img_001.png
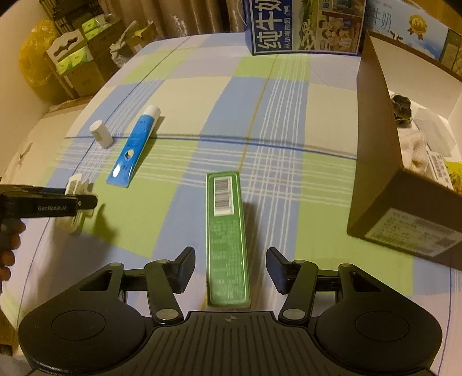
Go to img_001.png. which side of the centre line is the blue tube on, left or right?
Left.
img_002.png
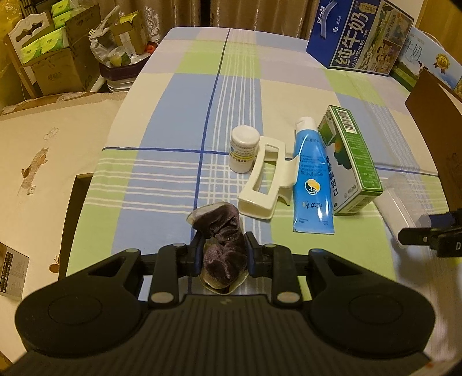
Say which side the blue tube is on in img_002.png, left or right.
Right.
